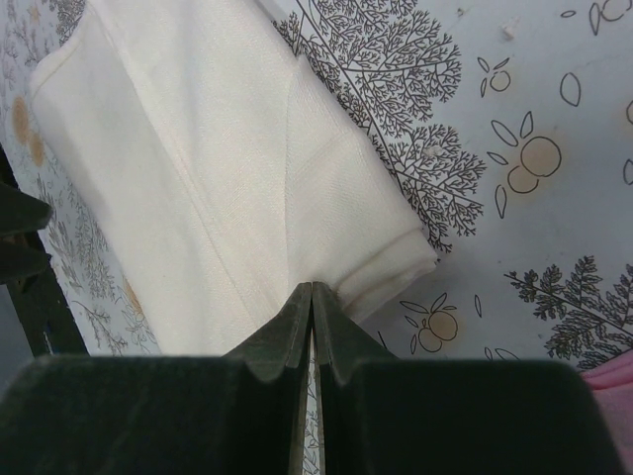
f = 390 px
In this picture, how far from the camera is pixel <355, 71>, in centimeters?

13.7 centimeters

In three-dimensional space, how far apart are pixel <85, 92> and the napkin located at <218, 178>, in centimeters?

13.0 centimeters

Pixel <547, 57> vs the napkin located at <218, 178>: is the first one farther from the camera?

no

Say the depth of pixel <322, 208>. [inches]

5.4 inches

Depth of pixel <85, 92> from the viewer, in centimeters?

23.3 centimeters

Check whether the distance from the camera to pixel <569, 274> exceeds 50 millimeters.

yes

